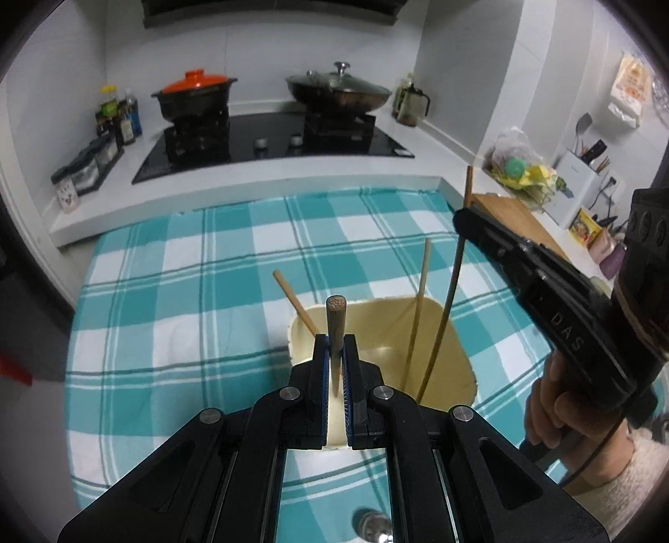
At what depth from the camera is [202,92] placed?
457 mm

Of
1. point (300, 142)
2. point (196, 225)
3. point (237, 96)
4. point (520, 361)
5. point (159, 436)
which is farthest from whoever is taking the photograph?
point (237, 96)

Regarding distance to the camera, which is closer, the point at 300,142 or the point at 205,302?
the point at 205,302

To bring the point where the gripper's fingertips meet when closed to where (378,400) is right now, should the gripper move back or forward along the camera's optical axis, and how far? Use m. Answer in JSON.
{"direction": "back", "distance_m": 0.058}

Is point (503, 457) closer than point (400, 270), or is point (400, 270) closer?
point (503, 457)

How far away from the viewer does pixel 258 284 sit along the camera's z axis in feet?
1.26

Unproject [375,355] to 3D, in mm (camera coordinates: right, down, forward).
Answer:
(56, 103, 322)

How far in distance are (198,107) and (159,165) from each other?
0.18m

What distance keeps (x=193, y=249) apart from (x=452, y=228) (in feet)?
1.81

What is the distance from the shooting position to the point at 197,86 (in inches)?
17.41

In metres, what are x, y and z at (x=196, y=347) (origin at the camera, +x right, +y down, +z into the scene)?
(-0.183, 0.096, 0.305)

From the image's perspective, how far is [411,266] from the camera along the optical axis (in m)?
0.45

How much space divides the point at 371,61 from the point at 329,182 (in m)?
0.72

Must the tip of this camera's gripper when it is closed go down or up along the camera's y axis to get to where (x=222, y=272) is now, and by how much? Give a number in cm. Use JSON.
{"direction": "up", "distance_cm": 4.1}

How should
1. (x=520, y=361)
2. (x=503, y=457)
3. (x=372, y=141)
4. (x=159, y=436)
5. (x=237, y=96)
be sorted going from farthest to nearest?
1. (x=237, y=96)
2. (x=372, y=141)
3. (x=520, y=361)
4. (x=159, y=436)
5. (x=503, y=457)

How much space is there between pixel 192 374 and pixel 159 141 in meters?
0.72

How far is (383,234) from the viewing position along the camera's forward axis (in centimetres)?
50.0

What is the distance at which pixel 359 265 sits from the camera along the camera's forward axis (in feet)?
1.43

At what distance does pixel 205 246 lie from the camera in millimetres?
420

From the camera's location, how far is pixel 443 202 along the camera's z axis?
2.034 ft

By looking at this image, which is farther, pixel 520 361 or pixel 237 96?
pixel 237 96

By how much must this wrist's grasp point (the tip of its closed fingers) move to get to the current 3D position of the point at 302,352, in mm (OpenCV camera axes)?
(-26, 31, 85)

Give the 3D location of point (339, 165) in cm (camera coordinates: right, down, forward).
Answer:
(1.7, -25.8, 55.8)

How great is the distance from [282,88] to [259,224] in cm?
70.3

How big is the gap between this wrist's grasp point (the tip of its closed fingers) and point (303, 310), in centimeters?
9.4

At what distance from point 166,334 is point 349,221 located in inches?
15.35

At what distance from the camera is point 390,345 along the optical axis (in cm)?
32.1
